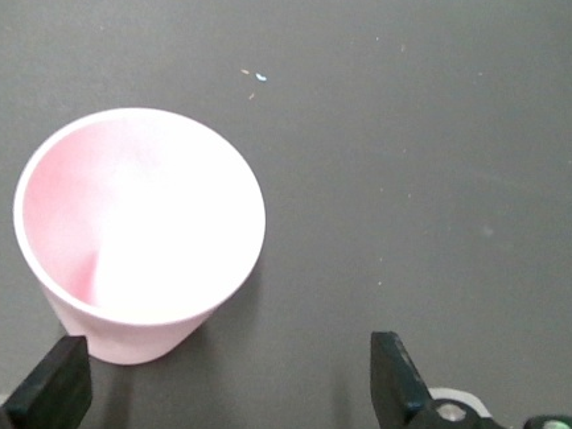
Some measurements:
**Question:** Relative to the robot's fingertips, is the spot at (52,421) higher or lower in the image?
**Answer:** Lower

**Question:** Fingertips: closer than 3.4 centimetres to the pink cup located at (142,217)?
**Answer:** No

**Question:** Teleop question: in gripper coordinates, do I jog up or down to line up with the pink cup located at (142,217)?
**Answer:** Up

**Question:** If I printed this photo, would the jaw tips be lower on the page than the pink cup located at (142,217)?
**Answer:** Yes

